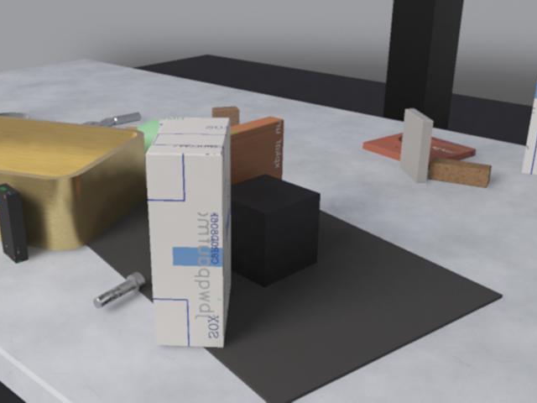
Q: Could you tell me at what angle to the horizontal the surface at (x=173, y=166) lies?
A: approximately 90 deg
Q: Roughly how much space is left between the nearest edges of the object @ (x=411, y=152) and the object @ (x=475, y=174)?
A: approximately 0.006m
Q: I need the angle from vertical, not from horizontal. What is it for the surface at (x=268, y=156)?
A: approximately 0 deg
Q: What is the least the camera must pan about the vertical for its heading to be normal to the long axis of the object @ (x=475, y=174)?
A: approximately 24 deg
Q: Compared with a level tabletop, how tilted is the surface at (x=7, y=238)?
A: approximately 90 deg
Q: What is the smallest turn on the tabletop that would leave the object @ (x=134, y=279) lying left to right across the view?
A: approximately 57 deg
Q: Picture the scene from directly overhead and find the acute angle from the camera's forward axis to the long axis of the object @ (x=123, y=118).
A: approximately 46 deg
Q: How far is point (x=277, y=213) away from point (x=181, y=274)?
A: approximately 0.102m
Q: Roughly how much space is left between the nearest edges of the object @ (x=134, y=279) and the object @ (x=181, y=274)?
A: approximately 0.019m
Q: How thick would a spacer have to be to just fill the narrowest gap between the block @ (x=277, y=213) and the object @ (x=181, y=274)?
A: approximately 0.016m
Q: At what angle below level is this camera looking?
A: approximately 22 deg
